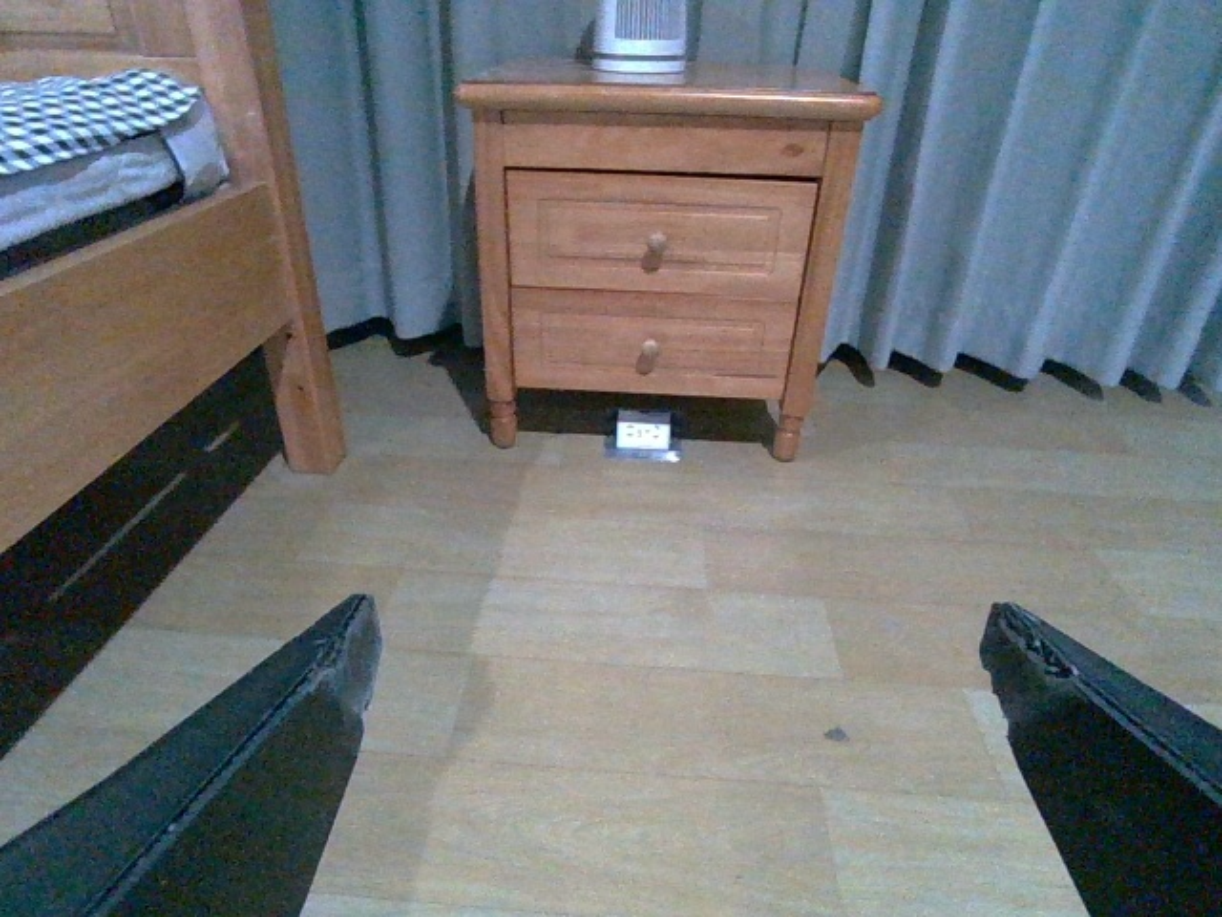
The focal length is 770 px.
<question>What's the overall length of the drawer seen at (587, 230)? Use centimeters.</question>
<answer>I make the drawer seen at (587, 230) about 36.7 cm.</answer>
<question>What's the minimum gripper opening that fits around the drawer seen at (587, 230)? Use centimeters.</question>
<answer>13.5 cm</answer>
